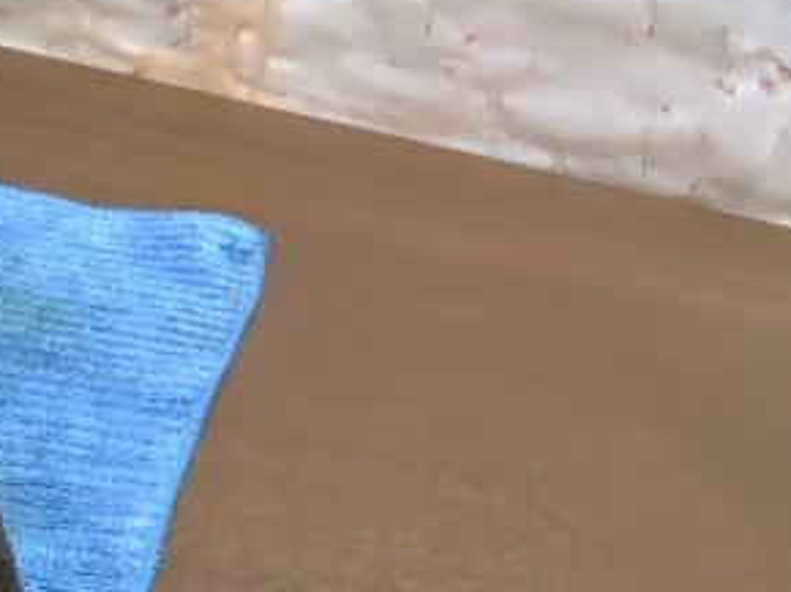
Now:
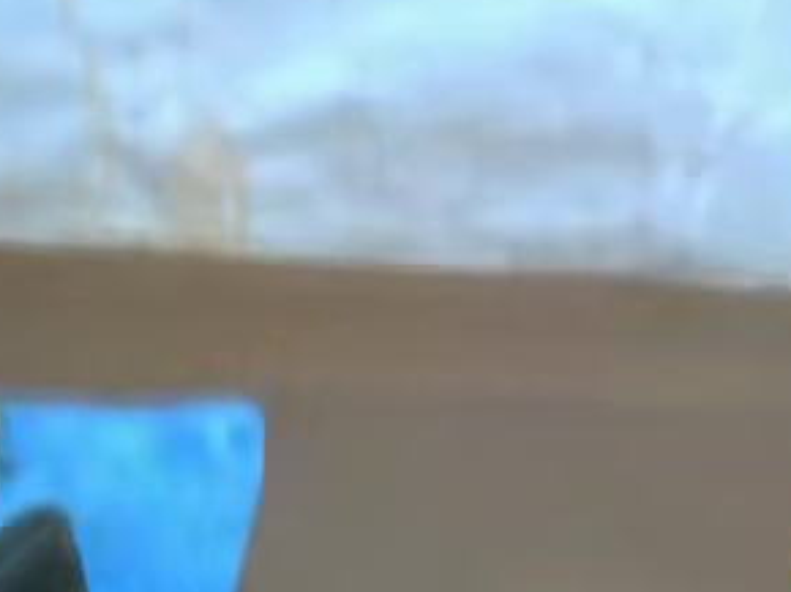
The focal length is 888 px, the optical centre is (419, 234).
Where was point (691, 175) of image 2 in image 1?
[769, 88]
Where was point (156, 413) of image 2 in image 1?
[137, 214]
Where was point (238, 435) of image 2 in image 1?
[232, 249]
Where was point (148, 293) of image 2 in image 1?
[142, 112]
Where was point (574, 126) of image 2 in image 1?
[650, 7]
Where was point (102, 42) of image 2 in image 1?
out of view
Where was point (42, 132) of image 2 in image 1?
out of view
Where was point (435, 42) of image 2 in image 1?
out of view
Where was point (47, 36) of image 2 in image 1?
out of view
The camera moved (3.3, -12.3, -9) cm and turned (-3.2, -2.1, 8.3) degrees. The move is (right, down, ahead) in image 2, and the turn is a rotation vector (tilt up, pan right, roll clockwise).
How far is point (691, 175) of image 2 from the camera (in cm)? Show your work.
Same point in image 1: (769, 88)
Lens distortion: small
Corrected for the turn = (769, 88) rotated by (3.2, 2.1, -8.3) degrees = (782, -19)
Parallax in y = -19 − 175 = -194 px
Pixels from centre = -19 − 234 = -253 px
Depth = (focal length × move down − pixels from centre × move ahead) ÷ parallax = (888 × (-12.3) − (-253) × (-9)) ÷ (-194) = (-10922.4 − 2277) ÷ (-194) = -13199.4 ÷ (-194) = 68.0 cm
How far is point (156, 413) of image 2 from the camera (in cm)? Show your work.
Same point in image 1: (137, 214)
Lens distortion: small
Corrected for the turn = (137, 214) rotated by (3.2, 2.1, -8.3) degrees = (168, 203)
Parallax in y = 203 − 413 = -210 px
Pixels from centre = 203 − 234 = -31 px
Depth = (focal length × move down − pixels from centre × move ahead) ÷ parallax = (888 × (-12.3) − (-31) × (-9)) ÷ (-210) = (-10922.4 − 279) ÷ (-210) = -11201.4 ÷ (-210) = 53.3 cm
